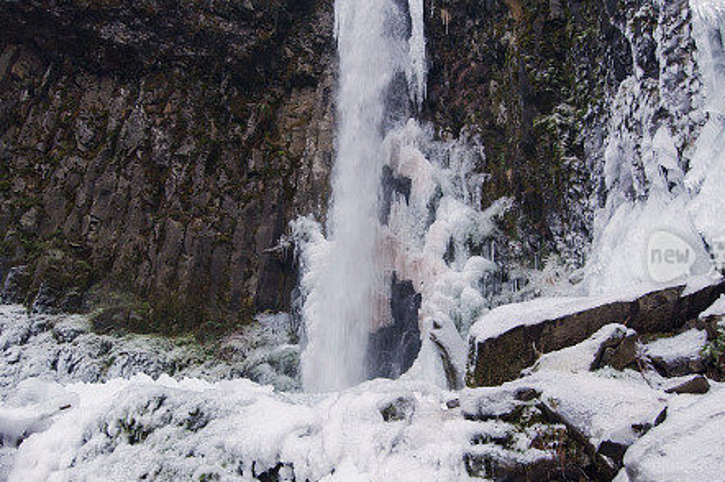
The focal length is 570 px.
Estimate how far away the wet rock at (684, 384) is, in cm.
455.9
